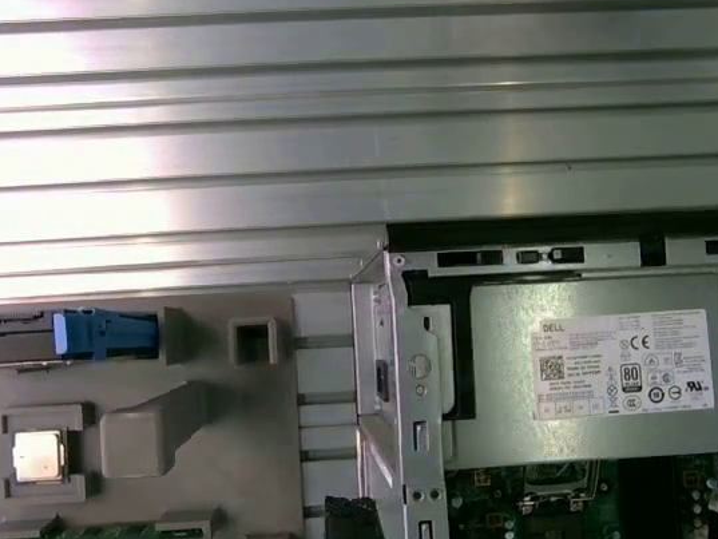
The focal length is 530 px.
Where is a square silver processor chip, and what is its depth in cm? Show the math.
Location: (39, 450)
Opposite edges: (12, 456), (64, 456)
Apparent span = 64 - 12 = 52 px
Real span ≈ 3.4 cm
Depth = focal length · real span / apparent span = 530 · 3.4 / 52 = 34.7 cm
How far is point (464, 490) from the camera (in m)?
0.354
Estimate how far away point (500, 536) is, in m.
0.354
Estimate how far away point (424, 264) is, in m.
0.210
